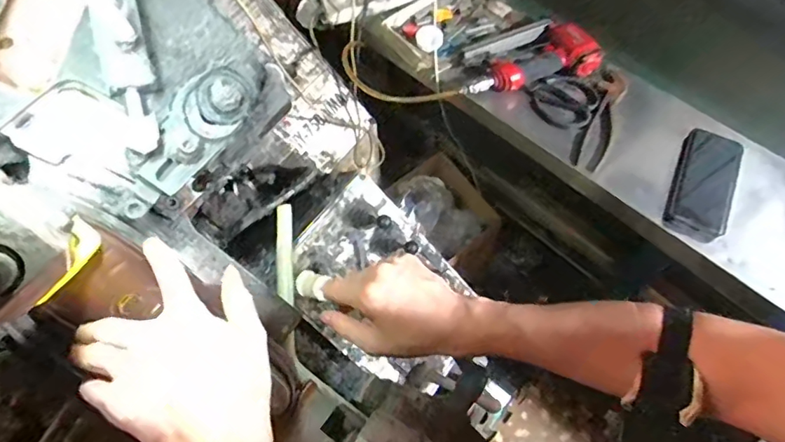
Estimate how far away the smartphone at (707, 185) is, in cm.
80.6
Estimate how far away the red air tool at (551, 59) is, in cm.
91.5
